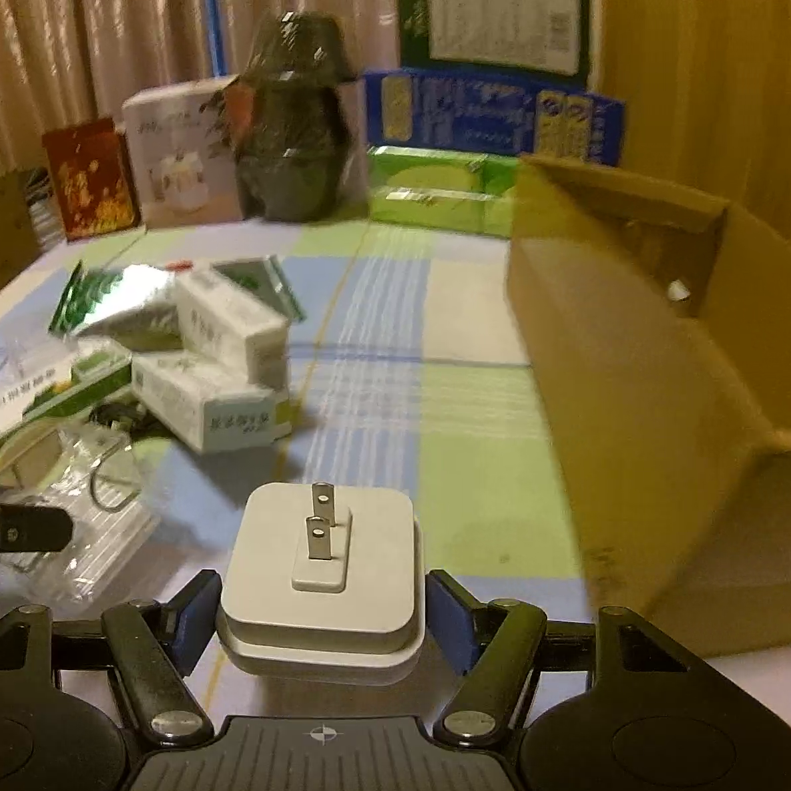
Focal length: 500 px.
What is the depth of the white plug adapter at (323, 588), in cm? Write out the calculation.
True span ≈ 5.1 cm
Edges: (316, 679), (332, 487)
Span in pixels = √((332 - 316)² + (679 - 487)²) = 193 px
Distance from the camera = focal length × true span / span in pixels = 500 × 5.1 / 193 = 13.2 cm
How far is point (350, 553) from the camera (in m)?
0.13
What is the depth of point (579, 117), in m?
0.37
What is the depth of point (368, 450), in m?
0.28
